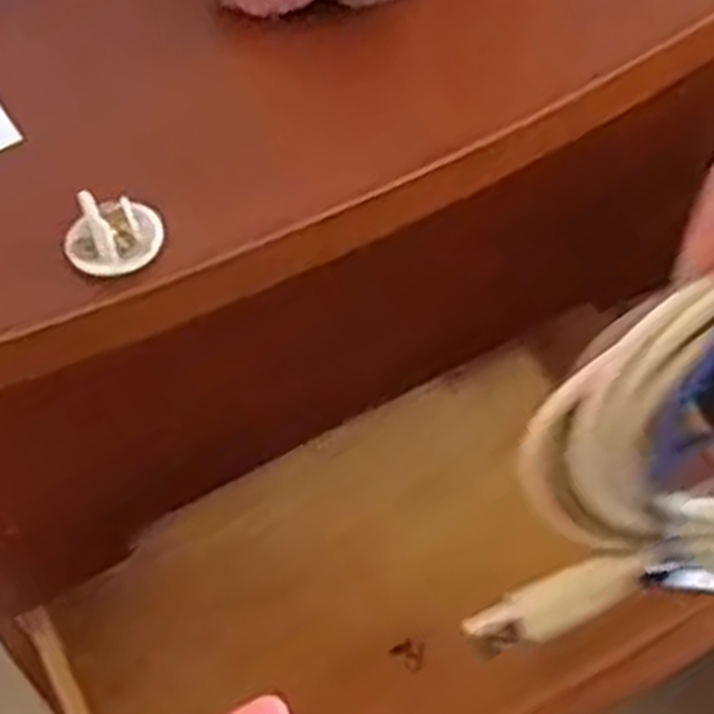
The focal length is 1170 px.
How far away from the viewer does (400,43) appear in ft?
1.571

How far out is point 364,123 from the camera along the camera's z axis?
0.452 meters

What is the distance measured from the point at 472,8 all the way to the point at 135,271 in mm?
193

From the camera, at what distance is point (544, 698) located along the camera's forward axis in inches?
32.38

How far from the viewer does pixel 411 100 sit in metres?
0.461

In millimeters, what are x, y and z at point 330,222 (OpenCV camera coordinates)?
(-10, -50, 431)

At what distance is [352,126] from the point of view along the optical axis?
451 mm

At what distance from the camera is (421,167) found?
442 millimetres

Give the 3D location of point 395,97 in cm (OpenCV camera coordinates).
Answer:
(1.5, -10.3, 46.2)

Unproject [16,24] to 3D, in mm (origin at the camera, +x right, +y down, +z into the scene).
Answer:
(-151, -148, 520)

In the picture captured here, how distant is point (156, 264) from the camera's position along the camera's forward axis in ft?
1.344

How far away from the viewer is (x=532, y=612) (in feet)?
0.883

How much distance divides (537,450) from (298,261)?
0.609 feet

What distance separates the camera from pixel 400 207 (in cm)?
43.7
